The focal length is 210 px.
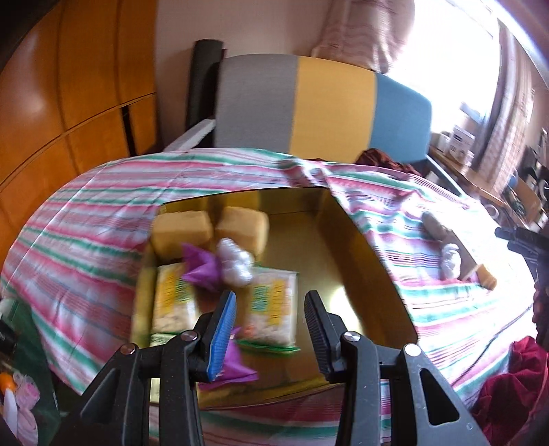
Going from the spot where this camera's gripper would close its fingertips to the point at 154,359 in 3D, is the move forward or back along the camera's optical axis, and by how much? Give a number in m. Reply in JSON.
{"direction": "back", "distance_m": 0.068}

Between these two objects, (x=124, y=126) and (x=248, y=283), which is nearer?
(x=248, y=283)

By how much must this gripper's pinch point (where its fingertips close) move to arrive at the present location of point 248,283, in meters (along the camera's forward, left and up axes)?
(0.105, 0.024, -0.015)

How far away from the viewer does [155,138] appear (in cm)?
109.7

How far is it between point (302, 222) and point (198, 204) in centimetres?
16.9

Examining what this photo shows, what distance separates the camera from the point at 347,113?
0.797 m

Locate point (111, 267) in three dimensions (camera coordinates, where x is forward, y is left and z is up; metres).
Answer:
(0.257, 0.246, -0.044)

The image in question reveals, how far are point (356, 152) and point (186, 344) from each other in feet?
3.439

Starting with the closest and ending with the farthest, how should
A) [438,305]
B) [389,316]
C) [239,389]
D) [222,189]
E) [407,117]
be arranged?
1. [239,389]
2. [389,316]
3. [438,305]
4. [222,189]
5. [407,117]

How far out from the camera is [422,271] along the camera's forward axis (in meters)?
0.286

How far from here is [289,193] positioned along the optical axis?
0.330m

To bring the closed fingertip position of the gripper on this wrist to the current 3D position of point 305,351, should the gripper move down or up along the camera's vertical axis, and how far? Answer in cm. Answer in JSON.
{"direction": "down", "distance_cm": 8.5}

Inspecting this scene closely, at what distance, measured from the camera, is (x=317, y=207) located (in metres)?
0.353

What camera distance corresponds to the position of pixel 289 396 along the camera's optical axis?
0.161 metres

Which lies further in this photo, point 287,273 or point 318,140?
point 318,140

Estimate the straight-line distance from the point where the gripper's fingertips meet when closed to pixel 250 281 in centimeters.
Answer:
10.8

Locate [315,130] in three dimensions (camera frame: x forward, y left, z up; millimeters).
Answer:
(864, -209, 502)

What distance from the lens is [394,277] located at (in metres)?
0.267

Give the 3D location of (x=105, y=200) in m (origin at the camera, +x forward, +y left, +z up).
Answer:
(0.378, 0.383, 0.091)

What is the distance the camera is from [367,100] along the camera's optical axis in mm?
749

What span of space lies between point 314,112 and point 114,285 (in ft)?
3.164

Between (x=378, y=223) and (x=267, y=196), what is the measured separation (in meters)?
0.214

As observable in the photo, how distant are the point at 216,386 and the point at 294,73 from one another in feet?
3.522

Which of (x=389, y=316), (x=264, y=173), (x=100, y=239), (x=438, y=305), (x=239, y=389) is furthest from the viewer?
(x=264, y=173)

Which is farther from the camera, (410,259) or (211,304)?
(410,259)

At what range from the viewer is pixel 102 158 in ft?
2.313

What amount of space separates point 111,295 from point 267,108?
932mm
